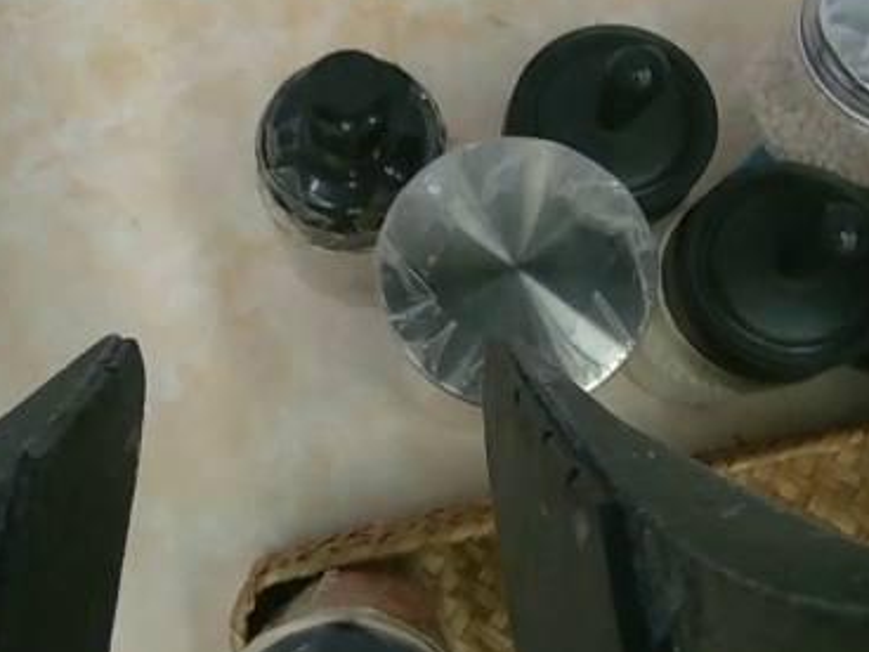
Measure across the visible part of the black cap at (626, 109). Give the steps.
True size ≈ 6.0 cm
Endpoints: (534, 56), (709, 158)
Size in pixels = √((709 − 534)² + (158 − 56)²) = 203 px
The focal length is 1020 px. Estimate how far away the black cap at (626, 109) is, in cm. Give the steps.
Depth = focal length × true size ÷ size in pixels = 1020 × 6.0 ÷ 203 = 30.1 cm
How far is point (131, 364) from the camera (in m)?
0.14
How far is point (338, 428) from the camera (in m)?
0.40
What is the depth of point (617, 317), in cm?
24.7
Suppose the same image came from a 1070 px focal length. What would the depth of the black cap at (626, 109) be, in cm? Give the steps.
Depth = focal length × true size ÷ size in pixels = 1070 × 6.0 ÷ 203 = 31.6 cm
